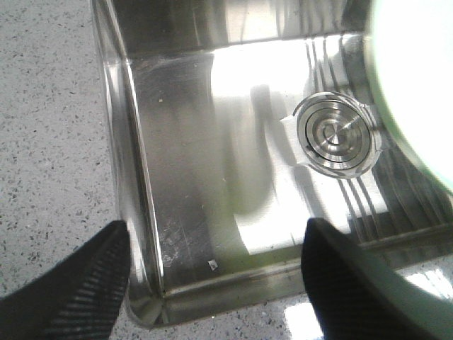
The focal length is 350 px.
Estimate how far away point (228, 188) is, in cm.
46.1
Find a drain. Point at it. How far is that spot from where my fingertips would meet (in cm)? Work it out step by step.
Where the fingertips would meet: at (217, 241), depth ≈ 12.0 cm
Drain: at (335, 137), depth ≈ 51.2 cm
Ahead = object depth − fingertip depth = 51.2 − 12.0 = 39.2 cm
Right of the fingertips ≈ 17.4 cm
Down from the fingertips ≈ -5.5 cm
Total distance = √(ahead² + right² + down²) = √(39.2² + 17.4² + (-5.5)²) = 43.2 cm
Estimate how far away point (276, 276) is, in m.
0.428
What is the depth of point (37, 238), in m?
0.232
